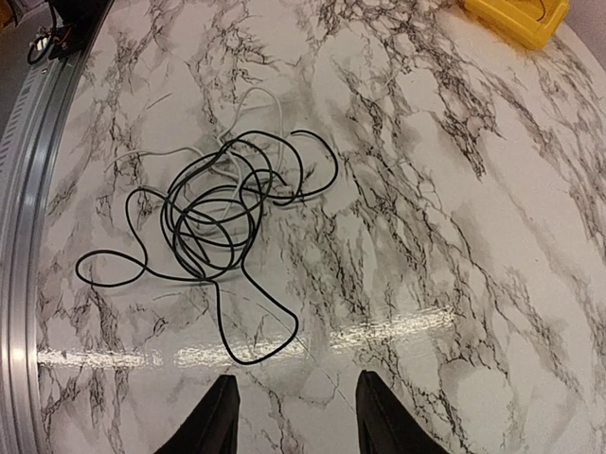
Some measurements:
**Sideways adjustment for the yellow bin at pixel (528, 21) (m)? Answer in a sentence.**
I'd say 0.263 m to the right.

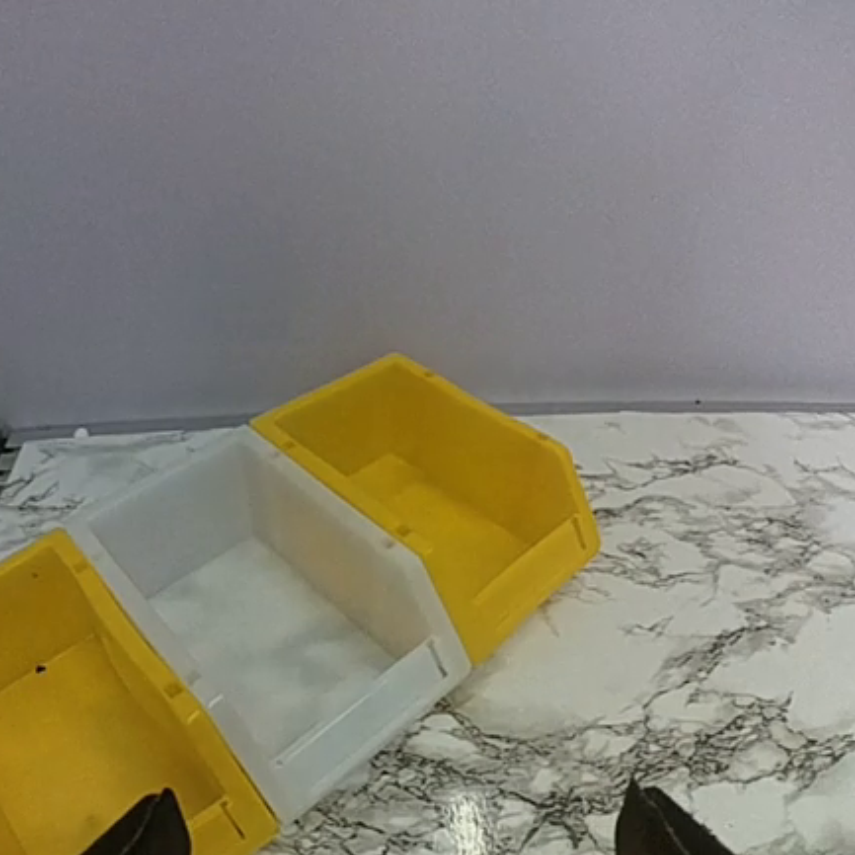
**Sideways adjustment for the white bin at pixel (307, 628) (m)? Answer in a sentence.**
I'd say 0.051 m to the left.

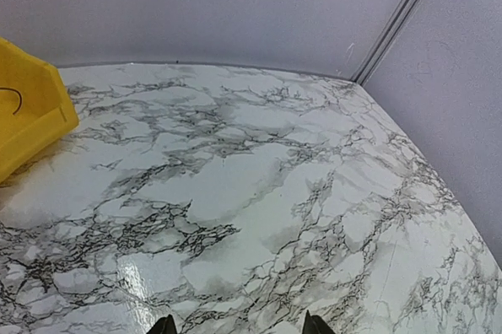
**Sideways adjustment for the yellow bin at pixel (8, 130) (m)? Answer in a sentence.**
I'd say 0.272 m to the left.

